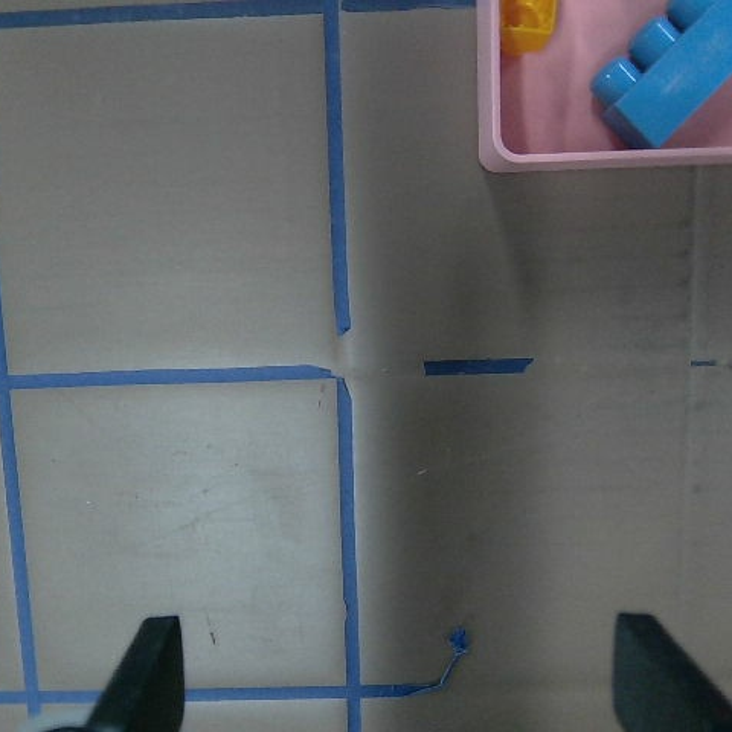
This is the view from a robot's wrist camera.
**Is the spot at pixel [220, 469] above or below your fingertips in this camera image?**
above

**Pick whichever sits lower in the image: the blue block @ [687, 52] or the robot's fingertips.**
the robot's fingertips

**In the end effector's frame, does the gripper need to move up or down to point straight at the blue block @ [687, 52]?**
up

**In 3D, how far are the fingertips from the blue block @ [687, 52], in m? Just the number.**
0.407

